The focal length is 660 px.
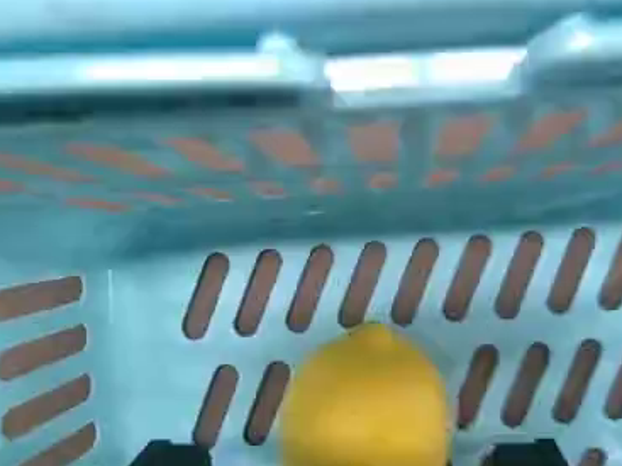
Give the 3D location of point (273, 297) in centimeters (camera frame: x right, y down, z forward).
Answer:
(-1.5, 2.7, 27.9)

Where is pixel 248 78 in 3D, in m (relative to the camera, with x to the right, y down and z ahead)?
(-0.009, -0.023, 0.100)

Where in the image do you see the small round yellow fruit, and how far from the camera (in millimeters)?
(366, 446), 220 millimeters

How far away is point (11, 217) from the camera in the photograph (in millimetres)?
212

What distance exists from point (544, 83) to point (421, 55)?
0.81 inches

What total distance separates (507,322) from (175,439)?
5.88 inches

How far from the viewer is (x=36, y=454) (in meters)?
0.234

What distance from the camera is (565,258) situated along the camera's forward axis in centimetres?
26.2

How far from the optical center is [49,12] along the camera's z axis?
9.8cm

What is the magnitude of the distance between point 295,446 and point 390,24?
171 millimetres

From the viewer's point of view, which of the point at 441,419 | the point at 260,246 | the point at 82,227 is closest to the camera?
the point at 441,419

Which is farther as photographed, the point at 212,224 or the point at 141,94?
the point at 212,224

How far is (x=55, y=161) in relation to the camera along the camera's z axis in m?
0.153

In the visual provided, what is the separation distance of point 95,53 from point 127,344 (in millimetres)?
202

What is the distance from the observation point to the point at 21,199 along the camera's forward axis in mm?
201

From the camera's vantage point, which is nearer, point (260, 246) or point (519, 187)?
point (519, 187)

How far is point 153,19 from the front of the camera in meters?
0.097

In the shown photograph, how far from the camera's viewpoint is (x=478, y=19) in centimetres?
9.6
